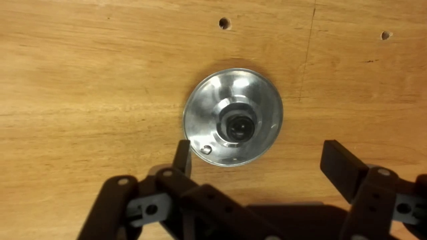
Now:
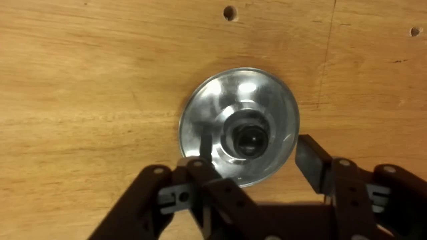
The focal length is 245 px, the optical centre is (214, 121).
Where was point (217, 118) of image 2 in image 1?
[214, 109]
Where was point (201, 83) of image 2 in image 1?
[201, 80]
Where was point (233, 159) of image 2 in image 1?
[227, 143]
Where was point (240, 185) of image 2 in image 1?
[233, 164]
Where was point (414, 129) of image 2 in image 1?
[385, 119]
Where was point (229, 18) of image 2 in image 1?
[223, 27]
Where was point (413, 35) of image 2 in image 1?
[383, 38]
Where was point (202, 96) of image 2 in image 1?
[201, 91]
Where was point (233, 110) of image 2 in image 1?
[227, 103]
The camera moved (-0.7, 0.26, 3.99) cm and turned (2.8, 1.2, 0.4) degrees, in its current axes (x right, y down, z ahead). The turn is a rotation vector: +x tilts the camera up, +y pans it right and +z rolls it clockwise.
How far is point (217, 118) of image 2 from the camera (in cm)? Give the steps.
In image 1: (214, 109)
Lens distortion: small
Without the rotation = (214, 109) rotated by (-2.8, -1.2, -0.4) degrees = (209, 121)
Parallax in x = 209 - 217 = -8 px, too small to triangulate
Depth by eye ≈ 17.1 cm
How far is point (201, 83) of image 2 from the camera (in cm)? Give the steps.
In image 1: (201, 80)
Lens distortion: small
Without the rotation = (201, 80) rotated by (-2.8, -1.2, -0.4) degrees = (196, 92)
Parallax in y = 92 - 83 = 9 px, too small to triangulate
Depth by eye ≈ 17.6 cm
